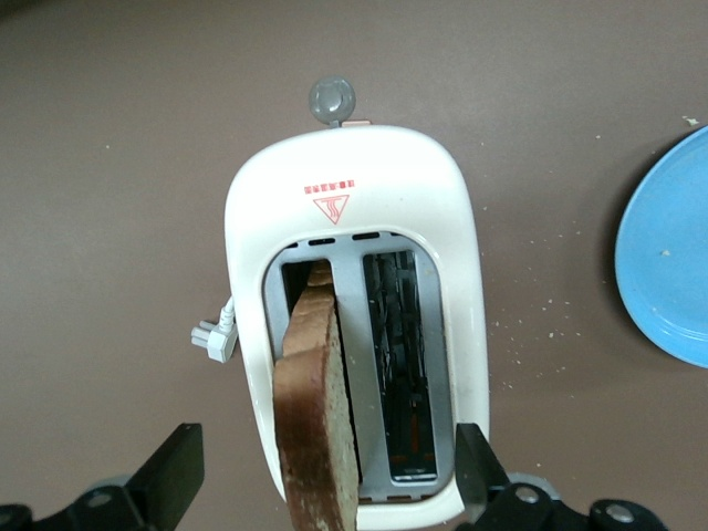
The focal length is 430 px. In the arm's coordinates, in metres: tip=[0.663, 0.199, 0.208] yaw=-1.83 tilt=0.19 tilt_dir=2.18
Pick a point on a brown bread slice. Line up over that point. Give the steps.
Brown bread slice: pixel (319, 420)
Going straight down, the gripper lands at: (330, 432)
Offset right in the picture ≈ -0.002 m
Offset up in the picture ≈ 0.011 m
Picture right, in the arm's axes = (cos(yaw), sin(yaw)) = (cos(-1.83), sin(-1.83)) = (-0.256, -0.967)
Picture up, in the arm's axes = (-sin(yaw), cos(yaw)) = (0.967, -0.256)
Move = offset right · picture right + offset up · picture up = -0.002 · (-0.256, -0.967) + 0.011 · (0.967, -0.256) = (0.011, -0.001) m
Goal = tip + move = (0.663, 0.199) + (0.011, -0.001) = (0.674, 0.198) m
Distance to move = √(0.011² + (-0.001)²) = 0.011 m
Already lined up (within 0.02 m)? 0.011 < 0.02, so yes
